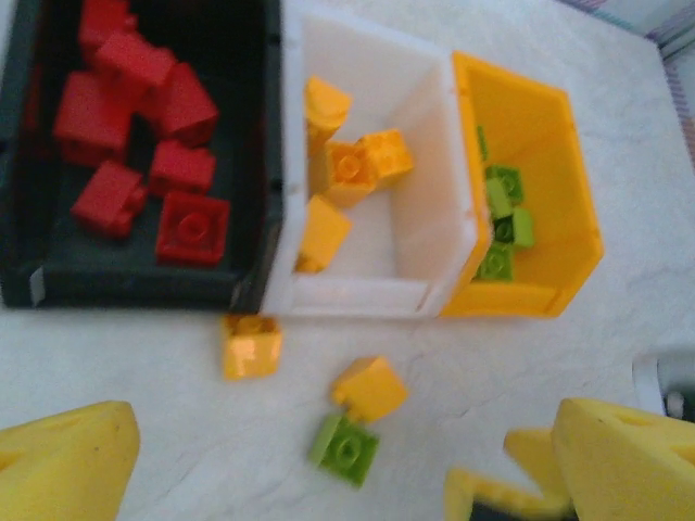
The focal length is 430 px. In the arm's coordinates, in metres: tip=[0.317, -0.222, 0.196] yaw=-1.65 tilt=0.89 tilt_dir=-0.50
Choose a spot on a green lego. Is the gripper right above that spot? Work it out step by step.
Green lego: pixel (343, 449)
Going straight down, the gripper lands at: (204, 414)
Error right in the image ≈ 0.080 m
Error up in the image ≈ -0.021 m
Image right, in the arm's axes = (cos(yaw), sin(yaw)) = (cos(-1.65), sin(-1.65)) = (-0.079, -0.997)
Image up, in the arm's axes = (-sin(yaw), cos(yaw)) = (0.997, -0.079)
Move = error right × image right + error up × image up = 0.080 × (-0.079, -0.997) + (-0.021) × (0.997, -0.079) = (-0.027, -0.078) m
New position = tip + move = (0.317, -0.222) + (-0.027, -0.078) = (0.290, -0.300) m
Length of the move = √((-0.027)² + (-0.078)²) = 0.083 m
Lined up (within 0.02 m)? 0.083 ≥ 0.02, so no
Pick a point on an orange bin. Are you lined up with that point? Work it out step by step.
Orange bin: pixel (522, 114)
Going straight down, the gripper lands at: (204, 414)
Error right in the image ≈ 0.218 m
Error up in the image ≈ 0.229 m
Image right, in the arm's axes = (cos(yaw), sin(yaw)) = (cos(-1.65), sin(-1.65)) = (-0.079, -0.997)
Image up, in the arm's axes = (-sin(yaw), cos(yaw)) = (0.997, -0.079)
Move = error right × image right + error up × image up = 0.218 × (-0.079, -0.997) + 0.229 × (0.997, -0.079) = (0.211, -0.235) m
New position = tip + move = (0.317, -0.222) + (0.211, -0.235) = (0.528, -0.457) m
Length of the move = √(0.211² + (-0.235)²) = 0.316 m
Lined up (within 0.02 m)? 0.316 ≥ 0.02, so no
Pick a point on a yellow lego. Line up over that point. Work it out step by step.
Yellow lego: pixel (370, 390)
Going straight down, the gripper lands at: (204, 414)
Error right in the image ≈ 0.092 m
Error up in the image ≈ 0.013 m
Image right, in the arm's axes = (cos(yaw), sin(yaw)) = (cos(-1.65), sin(-1.65)) = (-0.079, -0.997)
Image up, in the arm's axes = (-sin(yaw), cos(yaw)) = (0.997, -0.079)
Move = error right × image right + error up × image up = 0.092 × (-0.079, -0.997) + 0.013 × (0.997, -0.079) = (0.006, -0.093) m
New position = tip + move = (0.317, -0.222) + (0.006, -0.093) = (0.323, -0.315) m
Length of the move = √(0.006² + (-0.093)²) = 0.093 m
Lined up already (within 0.02 m)? 0.093 ≥ 0.02, so no
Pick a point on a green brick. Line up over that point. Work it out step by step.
Green brick: pixel (497, 201)
Going straight down, the gripper lands at: (204, 414)
Error right in the image ≈ 0.203 m
Error up in the image ≈ 0.158 m
Image right, in the arm's axes = (cos(yaw), sin(yaw)) = (cos(-1.65), sin(-1.65)) = (-0.079, -0.997)
Image up, in the arm's axes = (-sin(yaw), cos(yaw)) = (0.997, -0.079)
Move = error right × image right + error up × image up = 0.203 × (-0.079, -0.997) + 0.158 × (0.997, -0.079) = (0.141, -0.215) m
New position = tip + move = (0.317, -0.222) + (0.141, -0.215) = (0.458, -0.437) m
Length of the move = √(0.141² + (-0.215)²) = 0.257 m
Lined up already (within 0.02 m)? 0.257 ≥ 0.02, so no
